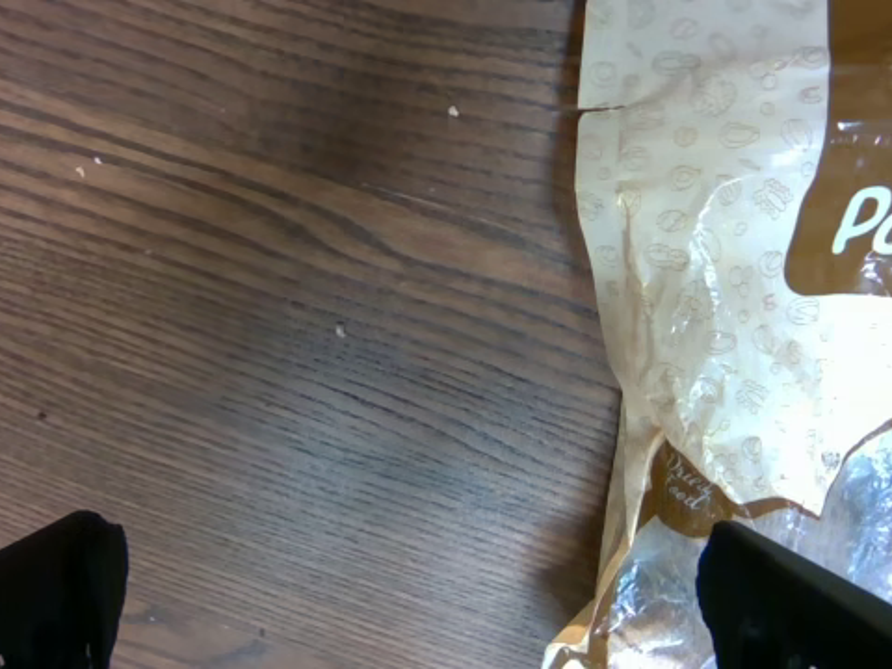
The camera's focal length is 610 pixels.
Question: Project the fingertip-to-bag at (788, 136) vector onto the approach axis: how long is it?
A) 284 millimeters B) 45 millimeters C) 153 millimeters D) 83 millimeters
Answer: B)

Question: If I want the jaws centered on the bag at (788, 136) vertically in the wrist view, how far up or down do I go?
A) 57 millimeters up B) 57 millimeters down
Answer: A)

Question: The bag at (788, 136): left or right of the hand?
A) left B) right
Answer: B)

